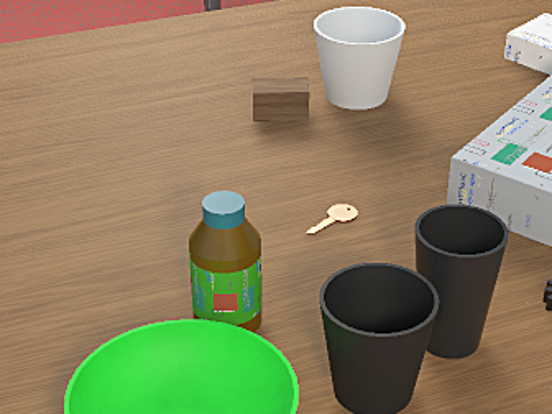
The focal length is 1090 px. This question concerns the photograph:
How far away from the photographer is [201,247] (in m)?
0.774

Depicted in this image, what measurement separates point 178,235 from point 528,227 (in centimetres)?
29.5

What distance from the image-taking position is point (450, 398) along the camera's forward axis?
757mm

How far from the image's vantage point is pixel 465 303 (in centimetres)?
75.6

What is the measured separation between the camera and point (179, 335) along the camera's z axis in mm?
766

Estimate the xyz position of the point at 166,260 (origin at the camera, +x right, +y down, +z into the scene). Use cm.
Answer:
(-9.0, 4.4, 89.5)

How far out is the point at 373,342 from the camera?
690 millimetres

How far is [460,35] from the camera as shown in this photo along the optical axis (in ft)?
4.131

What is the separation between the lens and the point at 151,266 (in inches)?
34.94

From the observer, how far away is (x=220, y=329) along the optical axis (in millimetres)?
761

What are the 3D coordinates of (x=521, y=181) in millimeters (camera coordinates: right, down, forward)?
(203, -21, 898)

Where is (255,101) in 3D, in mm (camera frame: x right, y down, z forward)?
(-20, -104, 1077)

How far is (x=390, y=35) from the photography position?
3.679ft
